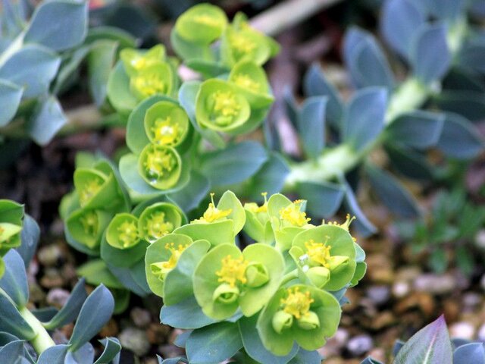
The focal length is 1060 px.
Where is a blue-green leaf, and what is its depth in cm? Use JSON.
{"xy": [92, 317], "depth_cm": 29.9}
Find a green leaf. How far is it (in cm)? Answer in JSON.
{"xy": [233, 163], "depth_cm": 34.9}
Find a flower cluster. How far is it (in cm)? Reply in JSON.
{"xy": [258, 271], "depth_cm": 27.3}
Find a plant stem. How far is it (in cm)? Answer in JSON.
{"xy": [39, 331], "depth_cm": 30.1}
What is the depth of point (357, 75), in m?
0.424
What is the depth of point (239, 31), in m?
0.367
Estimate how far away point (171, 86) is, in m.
0.340
